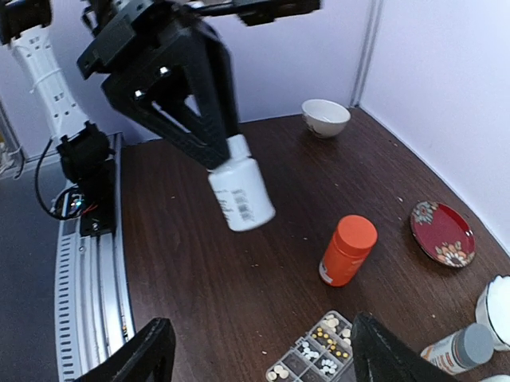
Operator: Is the white bottle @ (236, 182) located more than 0.01 metres to one side of the gripper's pointing line? Yes or no?
Robot: Yes
Operator: If the pill box @ (319, 357) were picked up and set down at the white bottle, which way would it have moved across the image: left or right?
Robot: left
Operator: If someone dragged the white bottle to the pill box @ (319, 357), would that drag bring the object closer to the camera or farther from it?
Robot: farther
Operator: To get to the white bottle, what vertical direction in the photo does the pill box @ (319, 357) need to move in?
Robot: up
